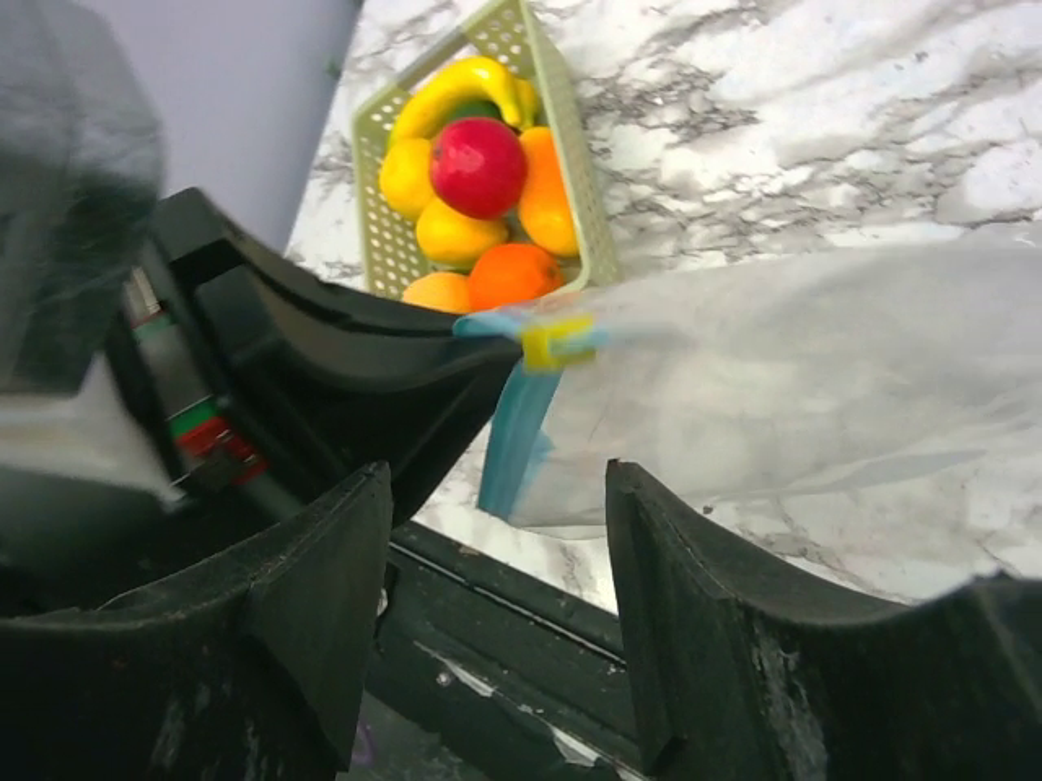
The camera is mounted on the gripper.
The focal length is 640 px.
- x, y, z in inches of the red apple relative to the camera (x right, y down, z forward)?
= (-1.4, -6.6, 18.6)
